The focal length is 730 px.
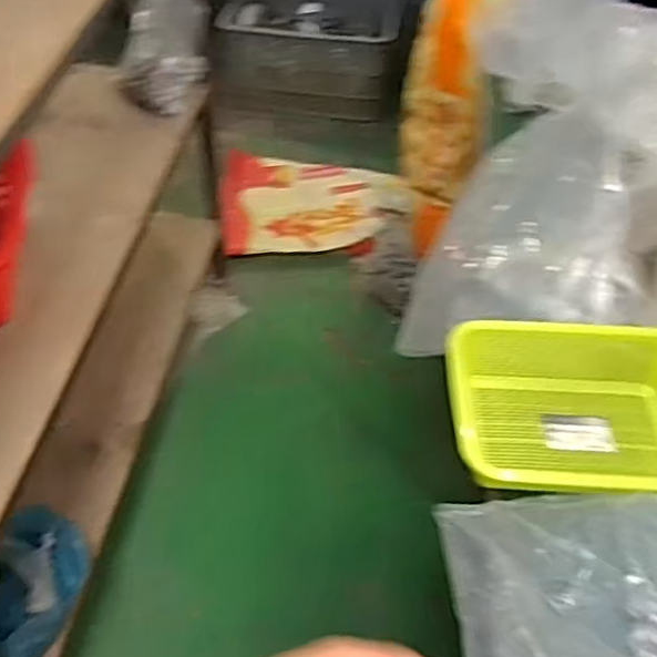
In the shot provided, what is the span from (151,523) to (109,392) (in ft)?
0.88

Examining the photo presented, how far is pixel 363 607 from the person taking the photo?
136.7cm

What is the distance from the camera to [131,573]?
137.0 cm

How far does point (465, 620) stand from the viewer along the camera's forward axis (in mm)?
674

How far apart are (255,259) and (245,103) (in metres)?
0.74

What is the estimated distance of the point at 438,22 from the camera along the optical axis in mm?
1543

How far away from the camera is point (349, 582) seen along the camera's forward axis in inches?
54.45

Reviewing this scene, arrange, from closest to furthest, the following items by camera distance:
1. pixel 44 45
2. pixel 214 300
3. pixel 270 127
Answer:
pixel 44 45, pixel 214 300, pixel 270 127

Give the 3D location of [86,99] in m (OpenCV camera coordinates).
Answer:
(-0.458, -0.434, 1.338)

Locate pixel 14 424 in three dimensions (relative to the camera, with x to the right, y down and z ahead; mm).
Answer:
(-401, 124, 902)

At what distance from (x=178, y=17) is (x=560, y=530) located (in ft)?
3.57

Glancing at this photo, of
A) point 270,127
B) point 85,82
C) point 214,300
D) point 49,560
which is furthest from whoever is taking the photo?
point 270,127

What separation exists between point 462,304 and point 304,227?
1.17 meters

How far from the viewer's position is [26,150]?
0.98m

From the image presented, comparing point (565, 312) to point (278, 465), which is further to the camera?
point (278, 465)

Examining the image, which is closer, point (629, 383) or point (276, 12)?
point (629, 383)

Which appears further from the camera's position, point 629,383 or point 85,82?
point 85,82

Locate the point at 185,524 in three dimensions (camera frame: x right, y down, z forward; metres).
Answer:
(-0.281, 0.384, 1.411)

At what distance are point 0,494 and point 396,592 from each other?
79.3 centimetres

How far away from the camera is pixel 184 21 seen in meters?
1.32

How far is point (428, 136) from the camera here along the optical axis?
1.65 metres

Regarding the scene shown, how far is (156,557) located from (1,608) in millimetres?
362

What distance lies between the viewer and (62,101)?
1.33 meters
